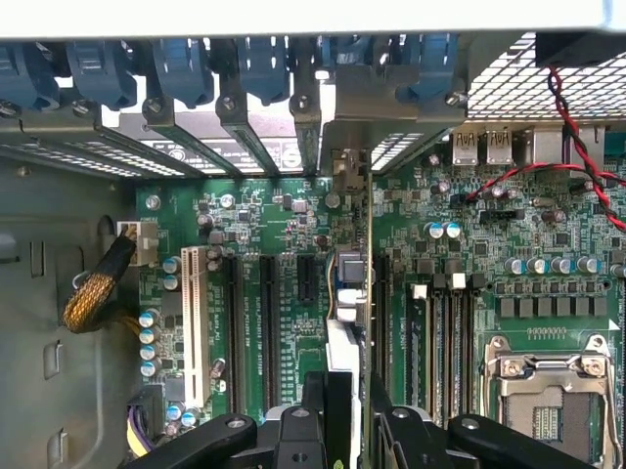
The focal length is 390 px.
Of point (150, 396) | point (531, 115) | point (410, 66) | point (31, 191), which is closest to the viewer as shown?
point (410, 66)

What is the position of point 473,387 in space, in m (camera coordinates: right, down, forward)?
(0.092, 0.084, 0.217)

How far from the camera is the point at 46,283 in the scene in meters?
0.15

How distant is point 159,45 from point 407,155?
0.10 metres

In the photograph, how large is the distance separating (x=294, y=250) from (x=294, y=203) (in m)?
0.03

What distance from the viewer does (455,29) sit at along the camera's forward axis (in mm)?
65

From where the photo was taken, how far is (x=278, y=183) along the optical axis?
0.21m

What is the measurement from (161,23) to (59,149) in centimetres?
8.6

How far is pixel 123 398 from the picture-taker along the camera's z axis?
209mm

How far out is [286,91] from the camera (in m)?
0.10

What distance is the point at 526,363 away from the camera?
214 millimetres

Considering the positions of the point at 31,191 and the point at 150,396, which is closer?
the point at 31,191

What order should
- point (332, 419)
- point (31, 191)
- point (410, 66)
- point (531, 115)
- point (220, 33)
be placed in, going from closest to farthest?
1. point (220, 33)
2. point (410, 66)
3. point (332, 419)
4. point (31, 191)
5. point (531, 115)

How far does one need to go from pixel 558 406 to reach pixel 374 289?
12.5cm

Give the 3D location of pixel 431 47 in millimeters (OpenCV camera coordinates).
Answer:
(28, -44, 88)

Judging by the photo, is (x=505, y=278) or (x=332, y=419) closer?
(x=332, y=419)

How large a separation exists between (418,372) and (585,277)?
10.9 centimetres

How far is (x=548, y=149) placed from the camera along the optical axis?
0.18 meters

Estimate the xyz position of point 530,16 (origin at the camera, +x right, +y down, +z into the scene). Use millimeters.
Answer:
(36, -37, 63)

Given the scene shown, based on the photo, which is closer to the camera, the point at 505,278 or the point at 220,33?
the point at 220,33

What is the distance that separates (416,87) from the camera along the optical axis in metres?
0.10

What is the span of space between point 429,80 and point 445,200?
13.0 centimetres

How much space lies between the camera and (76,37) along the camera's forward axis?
0.212 feet
